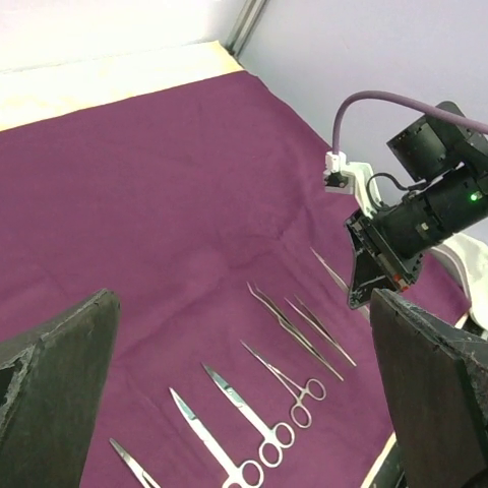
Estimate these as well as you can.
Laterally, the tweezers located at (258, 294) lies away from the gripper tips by 2.0 centimeters right.
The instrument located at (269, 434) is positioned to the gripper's right.
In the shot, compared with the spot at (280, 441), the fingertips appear higher.
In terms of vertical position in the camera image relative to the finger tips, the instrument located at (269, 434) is further down.
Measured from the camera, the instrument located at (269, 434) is 48.5 centimeters away.
